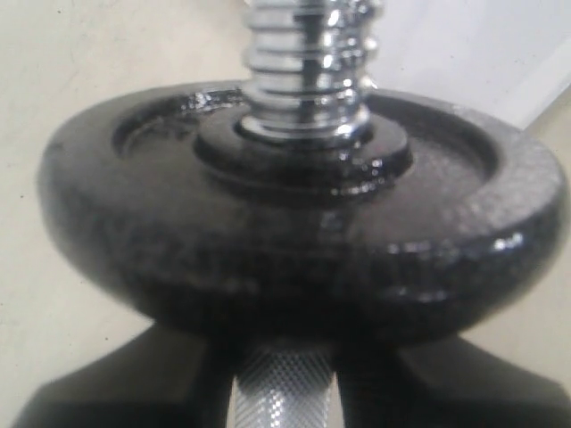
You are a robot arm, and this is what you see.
Query: Determine whether the surface at (508, 336) or the surface at (15, 273) is closer to the camera.
Result: The surface at (508, 336).
Query: camera to the surface at (27, 273) distance pls
A rough figure will do. Spell it out.
Result: Eleven inches.
Query: need distance the surface at (487, 43) to the surface at (27, 273)
A rough figure will do. Spell it out.
Result: Twelve inches.
Query: Estimate the distance from the camera to the surface at (487, 43). A rough figure will do. Spell it out.
Result: Ten inches.
Query: depth of the surface at (511, 334)
A rough figure will do. Spell it out.
Result: Nine inches.
